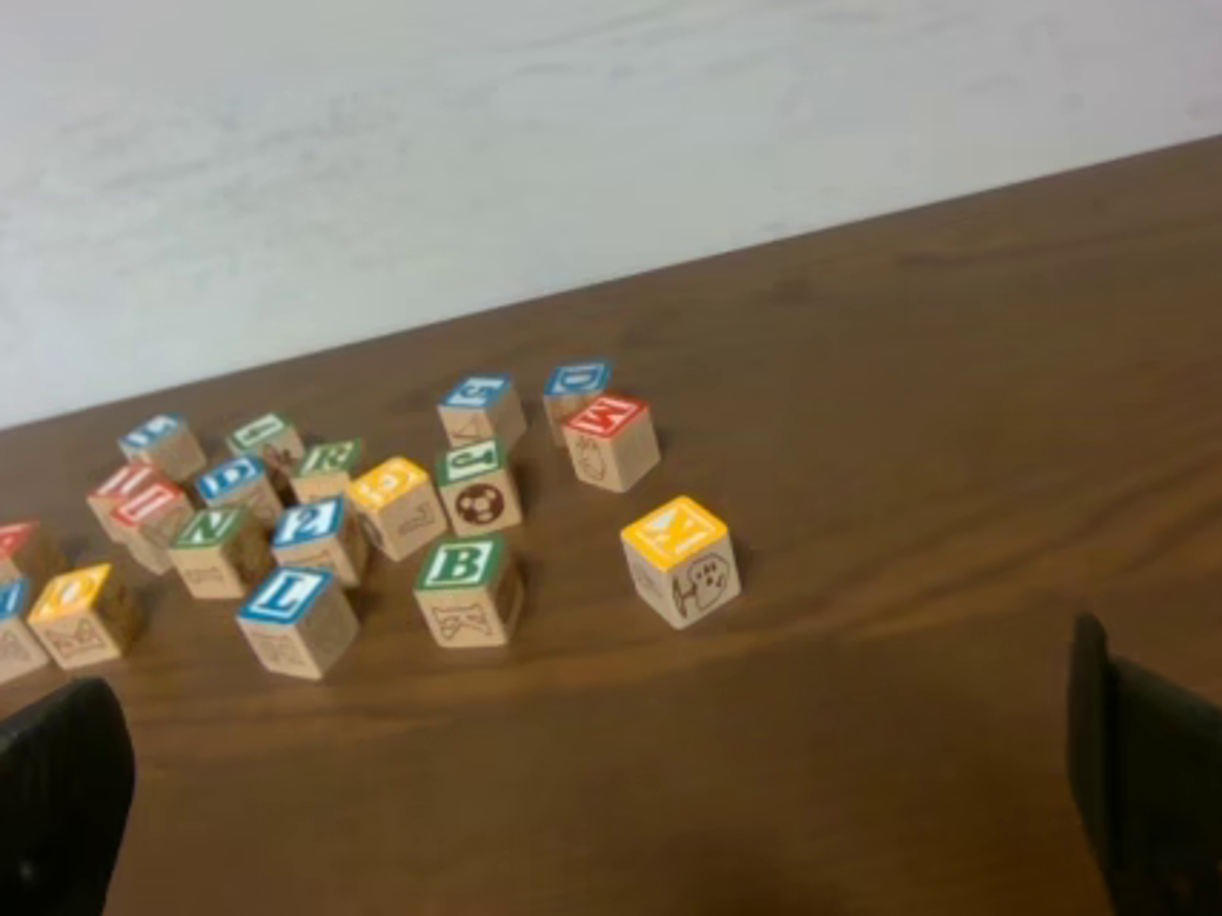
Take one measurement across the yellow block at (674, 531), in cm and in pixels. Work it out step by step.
Physical size ≈ 2.8 cm
Endpoints: (643, 551), (709, 511)
Size in pixels = √((709 − 643)² + (551 − 511)²) = 77 px
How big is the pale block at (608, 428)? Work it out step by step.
Physical size ≈ 4.3 cm
Endpoints: (601, 395), (622, 490)
Size in pixels = √((622 − 601)² + (490 − 395)²) = 97 px
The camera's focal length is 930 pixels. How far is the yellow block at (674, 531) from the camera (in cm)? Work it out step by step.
Depth = focal length × physical size ÷ size in pixels = 930 × 2.8 ÷ 77 = 33.8 cm
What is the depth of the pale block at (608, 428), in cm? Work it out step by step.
Depth = focal length × physical size ÷ size in pixels = 930 × 4.3 ÷ 97 = 41.2 cm
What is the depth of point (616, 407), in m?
0.414
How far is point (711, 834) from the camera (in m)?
0.263
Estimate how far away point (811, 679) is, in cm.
30.0
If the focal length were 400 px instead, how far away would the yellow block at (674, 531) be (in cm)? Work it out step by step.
Depth = focal length × physical size ÷ size in pixels = 400 × 2.8 ÷ 77 = 14.5 cm
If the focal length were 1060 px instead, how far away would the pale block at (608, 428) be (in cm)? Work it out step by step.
Depth = focal length × physical size ÷ size in pixels = 1060 × 4.3 ÷ 97 = 47.0 cm
